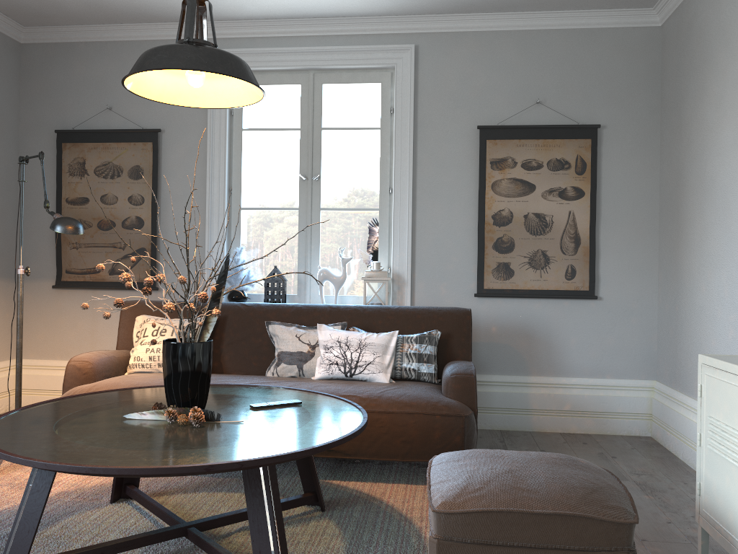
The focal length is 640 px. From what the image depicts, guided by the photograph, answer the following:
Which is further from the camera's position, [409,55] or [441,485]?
[409,55]

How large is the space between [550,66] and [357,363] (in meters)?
2.39

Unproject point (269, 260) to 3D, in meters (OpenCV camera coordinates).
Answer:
(-0.70, -0.09, 4.48)

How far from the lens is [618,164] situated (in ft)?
13.7

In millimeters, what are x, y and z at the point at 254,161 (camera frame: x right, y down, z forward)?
(-804, -780, 4500)

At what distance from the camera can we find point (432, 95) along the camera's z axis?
4.32 m

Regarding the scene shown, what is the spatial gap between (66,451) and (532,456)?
4.58 ft

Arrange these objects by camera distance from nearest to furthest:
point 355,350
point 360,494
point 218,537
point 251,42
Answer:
point 218,537 → point 360,494 → point 355,350 → point 251,42

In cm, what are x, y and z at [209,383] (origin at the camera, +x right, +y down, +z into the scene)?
(-58, 40, 233)

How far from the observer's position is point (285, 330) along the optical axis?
3.58 meters

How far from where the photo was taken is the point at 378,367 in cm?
339

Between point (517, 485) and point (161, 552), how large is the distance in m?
1.31

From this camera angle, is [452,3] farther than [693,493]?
Yes

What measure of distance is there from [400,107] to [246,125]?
110 cm

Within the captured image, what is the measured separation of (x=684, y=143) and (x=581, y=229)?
79cm

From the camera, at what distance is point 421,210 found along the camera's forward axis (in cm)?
432

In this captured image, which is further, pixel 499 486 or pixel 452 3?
pixel 452 3

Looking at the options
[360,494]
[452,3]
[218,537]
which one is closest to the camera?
[218,537]

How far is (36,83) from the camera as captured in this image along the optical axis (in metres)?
4.64

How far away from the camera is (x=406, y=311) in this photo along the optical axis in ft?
12.3

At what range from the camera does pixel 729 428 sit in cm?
191

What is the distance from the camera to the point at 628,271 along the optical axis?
417cm

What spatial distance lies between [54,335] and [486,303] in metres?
3.08
